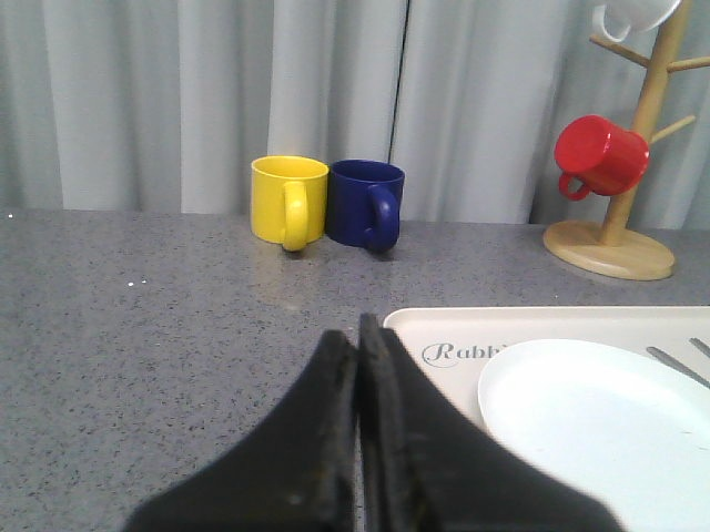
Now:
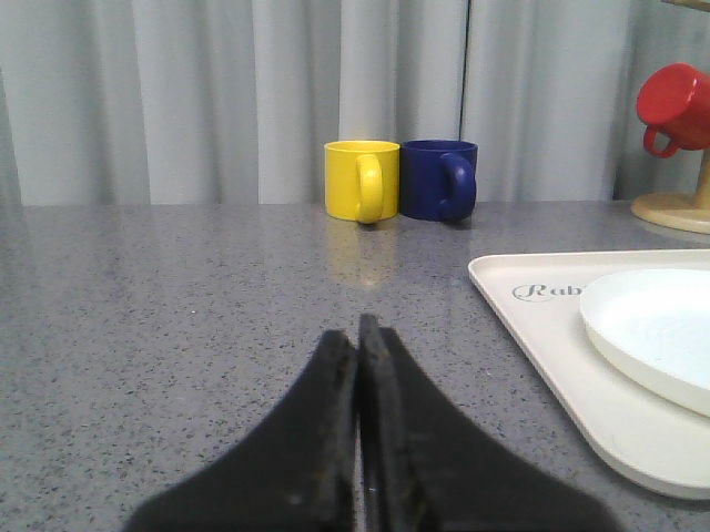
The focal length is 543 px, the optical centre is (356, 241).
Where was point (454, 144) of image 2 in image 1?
[382, 170]
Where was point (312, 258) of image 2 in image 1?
[231, 299]
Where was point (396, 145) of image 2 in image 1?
[325, 168]
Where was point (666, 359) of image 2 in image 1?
[547, 448]
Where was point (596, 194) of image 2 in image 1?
[514, 217]
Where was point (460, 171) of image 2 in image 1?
[385, 206]
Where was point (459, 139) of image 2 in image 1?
[389, 160]
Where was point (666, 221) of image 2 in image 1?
[572, 259]
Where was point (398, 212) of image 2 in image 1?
[324, 233]
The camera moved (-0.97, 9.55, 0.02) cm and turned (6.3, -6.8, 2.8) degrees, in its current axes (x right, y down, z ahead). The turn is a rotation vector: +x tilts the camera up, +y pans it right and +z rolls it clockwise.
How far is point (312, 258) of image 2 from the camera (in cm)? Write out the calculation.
Same point in image 1: (231, 299)
Lens distortion: small
Corrected for the turn = (231, 299) rotated by (-6.3, 6.8, -2.8) degrees = (300, 363)
Disparity in y = 363 - 258 = 105 px
Pixels from centre = 363 - 241 = 122 px
Depth = (focal length * move down - pixels from centre * move ahead) / disparity = (543 * 9.55 - 122 * 0.02) / 105 = (5185.65 - 2.44) / 105 = 5183.21 / 105 = 49.4 cm
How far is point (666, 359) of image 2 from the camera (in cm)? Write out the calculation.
Same point in image 1: (547, 448)
Lens distortion: small
Corrected for the turn = (547, 448) rotated by (-6.3, 6.8, -2.8) degrees = (648, 521)
Disparity in y = 521 - 359 = 162 px
Pixels from centre = 521 - 241 = 280 px
Depth = (focal length * move down - pixels from centre * move ahead) / disparity = (543 * 9.55 - 280 * 0.02) / 162 = (5185.65 - 5.6) / 162 = 5180.05 / 162 = 32.0 cm
